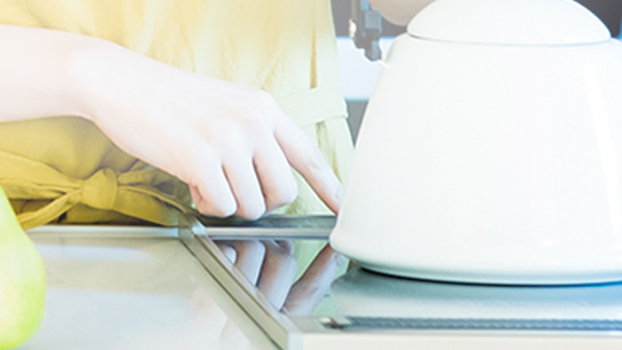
Give the depth of the kettle lid at (507, 8) relative to the camera. Answer in m. Number only.
0.901
